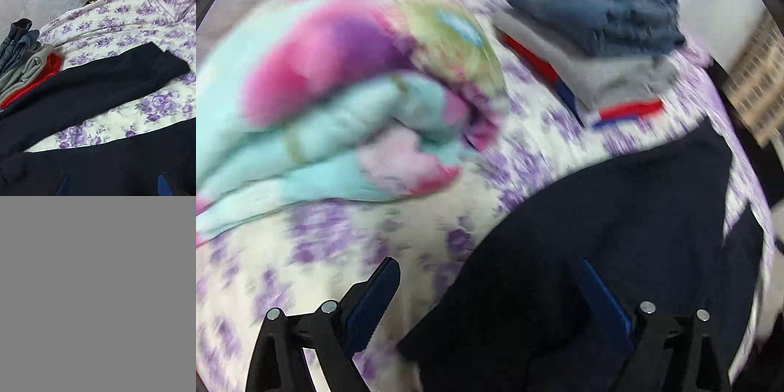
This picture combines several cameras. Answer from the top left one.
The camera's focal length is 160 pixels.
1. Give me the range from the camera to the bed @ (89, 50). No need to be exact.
The depth is 52 cm.
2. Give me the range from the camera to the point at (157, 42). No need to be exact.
The depth is 43 cm.
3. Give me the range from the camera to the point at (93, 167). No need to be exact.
The depth is 21 cm.
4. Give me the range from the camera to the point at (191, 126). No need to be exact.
The depth is 21 cm.
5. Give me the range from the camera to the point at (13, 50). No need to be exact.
The depth is 41 cm.
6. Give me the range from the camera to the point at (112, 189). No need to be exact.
The depth is 18 cm.
